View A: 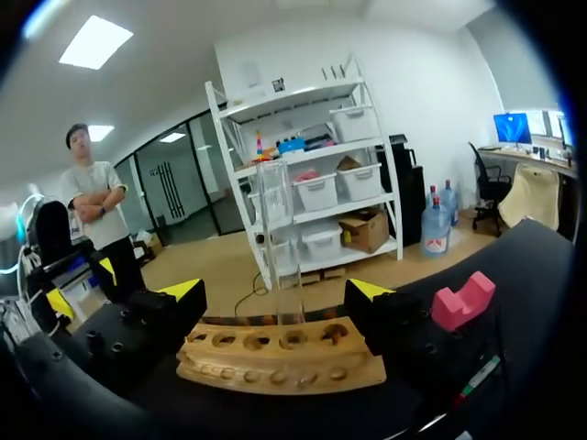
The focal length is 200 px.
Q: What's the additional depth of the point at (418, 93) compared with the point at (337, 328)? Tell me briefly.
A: 1.25m behind.
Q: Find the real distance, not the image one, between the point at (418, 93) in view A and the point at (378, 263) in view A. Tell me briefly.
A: About 1.84m.
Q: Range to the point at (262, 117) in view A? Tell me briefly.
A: Its depth is about 1.65m.
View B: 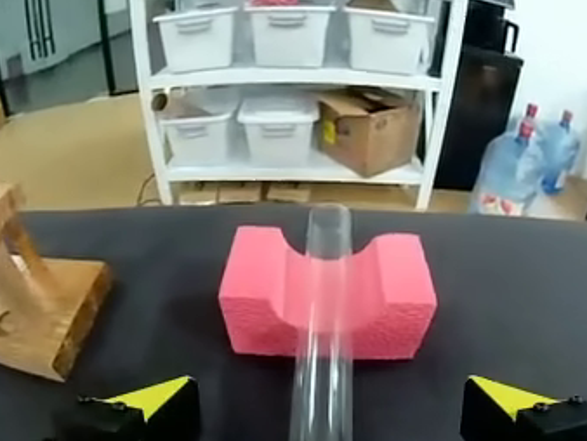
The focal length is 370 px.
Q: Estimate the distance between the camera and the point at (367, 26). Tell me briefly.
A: Somewhere near 1.10m.
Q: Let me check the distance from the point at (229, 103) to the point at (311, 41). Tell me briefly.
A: Roughly 0.45m.
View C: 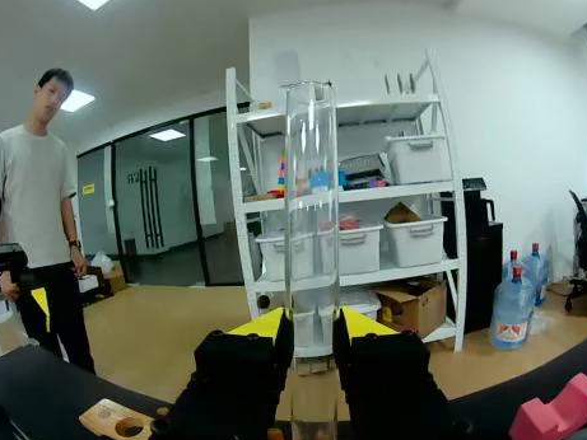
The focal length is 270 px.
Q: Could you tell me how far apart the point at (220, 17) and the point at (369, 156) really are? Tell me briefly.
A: 1.85m or so.
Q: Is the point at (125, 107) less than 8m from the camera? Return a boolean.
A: true
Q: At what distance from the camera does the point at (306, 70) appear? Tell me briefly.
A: About 1.73m.
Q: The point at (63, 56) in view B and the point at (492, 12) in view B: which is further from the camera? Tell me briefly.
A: It would be the point at (63, 56) in view B.
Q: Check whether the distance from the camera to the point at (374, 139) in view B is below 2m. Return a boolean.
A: true
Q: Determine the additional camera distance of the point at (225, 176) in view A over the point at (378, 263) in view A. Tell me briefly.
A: Depth difference is 1.78m.
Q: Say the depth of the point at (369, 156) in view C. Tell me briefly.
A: That's 1.37m.
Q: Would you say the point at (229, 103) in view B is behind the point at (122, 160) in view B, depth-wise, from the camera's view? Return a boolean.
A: false
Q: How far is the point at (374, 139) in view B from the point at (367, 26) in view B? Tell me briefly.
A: Estimated: 0.43m.
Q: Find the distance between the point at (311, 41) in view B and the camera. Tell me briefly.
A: The point at (311, 41) in view B sits about 1.15m away.
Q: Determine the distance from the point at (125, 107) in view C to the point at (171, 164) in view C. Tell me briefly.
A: Roughly 1.32m.
